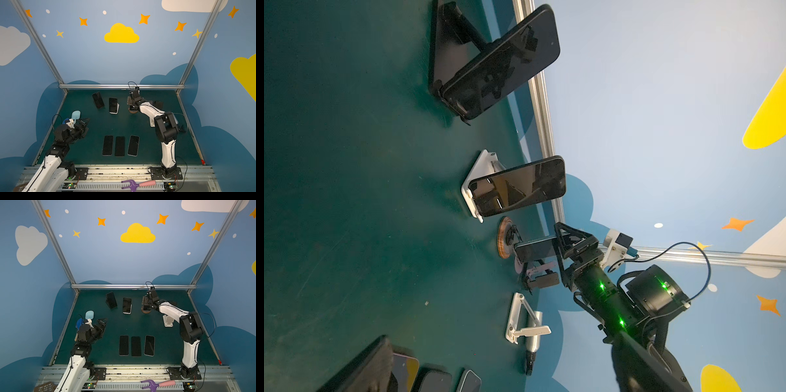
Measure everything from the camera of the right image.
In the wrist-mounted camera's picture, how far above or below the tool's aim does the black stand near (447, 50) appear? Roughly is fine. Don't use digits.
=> up fourteen centimetres
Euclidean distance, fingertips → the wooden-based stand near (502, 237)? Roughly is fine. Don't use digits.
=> thirty-eight centimetres
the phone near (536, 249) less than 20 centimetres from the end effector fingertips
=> no
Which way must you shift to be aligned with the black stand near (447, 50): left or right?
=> left
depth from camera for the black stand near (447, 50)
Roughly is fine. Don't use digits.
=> twenty-nine centimetres
